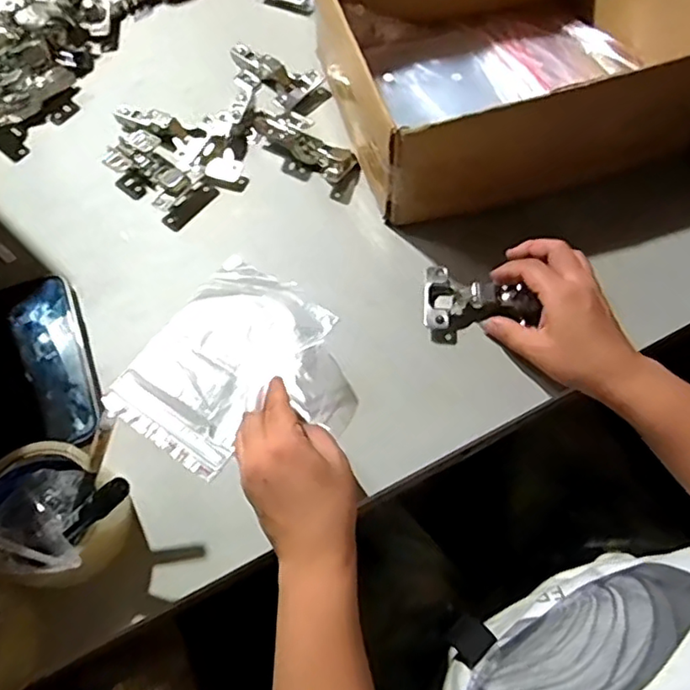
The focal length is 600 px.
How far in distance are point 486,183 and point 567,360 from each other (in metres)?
0.186

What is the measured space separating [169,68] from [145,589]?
540mm

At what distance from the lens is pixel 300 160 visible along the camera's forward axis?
1.943ft

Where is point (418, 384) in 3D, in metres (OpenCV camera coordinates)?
(0.062, 0.033, 0.508)

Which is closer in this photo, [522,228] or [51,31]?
[522,228]

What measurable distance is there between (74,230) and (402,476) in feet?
1.252

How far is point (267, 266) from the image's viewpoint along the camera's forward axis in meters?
0.554

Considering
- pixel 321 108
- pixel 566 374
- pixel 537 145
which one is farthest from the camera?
pixel 321 108

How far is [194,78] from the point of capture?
26.31 inches

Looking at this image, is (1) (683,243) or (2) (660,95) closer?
(2) (660,95)

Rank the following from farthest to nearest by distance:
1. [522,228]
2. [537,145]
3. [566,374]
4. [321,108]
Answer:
[321,108], [522,228], [537,145], [566,374]

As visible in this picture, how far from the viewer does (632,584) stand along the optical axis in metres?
0.351

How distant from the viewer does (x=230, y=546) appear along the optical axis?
1.481 feet

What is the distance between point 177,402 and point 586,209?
0.416m

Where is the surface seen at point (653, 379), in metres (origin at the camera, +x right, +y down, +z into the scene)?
(0.230, 0.026, 0.447)

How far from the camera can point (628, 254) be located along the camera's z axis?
0.553 metres

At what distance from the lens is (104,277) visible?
552mm

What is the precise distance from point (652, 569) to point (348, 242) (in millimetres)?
356

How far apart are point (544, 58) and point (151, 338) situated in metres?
0.500

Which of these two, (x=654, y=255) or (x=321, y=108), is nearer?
(x=654, y=255)

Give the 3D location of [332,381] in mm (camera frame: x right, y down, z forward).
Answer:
(-10, 30, 500)

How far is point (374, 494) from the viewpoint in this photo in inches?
18.29

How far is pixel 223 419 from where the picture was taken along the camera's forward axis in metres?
0.491
